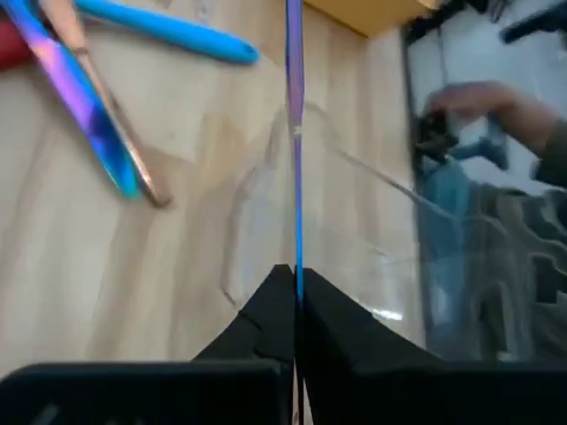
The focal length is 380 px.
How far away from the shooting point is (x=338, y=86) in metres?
0.527

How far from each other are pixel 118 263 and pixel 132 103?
0.472 ft

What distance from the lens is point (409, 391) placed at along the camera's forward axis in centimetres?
4.2

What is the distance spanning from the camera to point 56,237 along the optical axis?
25.4 centimetres

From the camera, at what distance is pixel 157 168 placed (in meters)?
0.319

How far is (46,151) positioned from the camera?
0.269 metres

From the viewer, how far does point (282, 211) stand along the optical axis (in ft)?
1.276

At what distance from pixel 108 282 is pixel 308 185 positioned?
23.5cm

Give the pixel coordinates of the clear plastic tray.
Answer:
(350,190)

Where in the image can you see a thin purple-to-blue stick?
(295, 92)

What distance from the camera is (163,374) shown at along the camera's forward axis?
0.034 metres

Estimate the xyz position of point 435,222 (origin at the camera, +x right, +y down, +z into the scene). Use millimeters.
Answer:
(211, 14, 548)

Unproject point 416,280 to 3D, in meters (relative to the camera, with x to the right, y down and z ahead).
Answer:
(0.162, 0.084, 0.481)

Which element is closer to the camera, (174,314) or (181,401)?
(181,401)

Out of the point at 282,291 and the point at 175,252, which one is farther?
the point at 175,252

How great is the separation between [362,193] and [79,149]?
0.319m

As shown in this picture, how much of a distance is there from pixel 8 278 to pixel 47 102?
137mm

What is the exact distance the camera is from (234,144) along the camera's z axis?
14.99 inches

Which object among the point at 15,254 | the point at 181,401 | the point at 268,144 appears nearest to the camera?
the point at 181,401
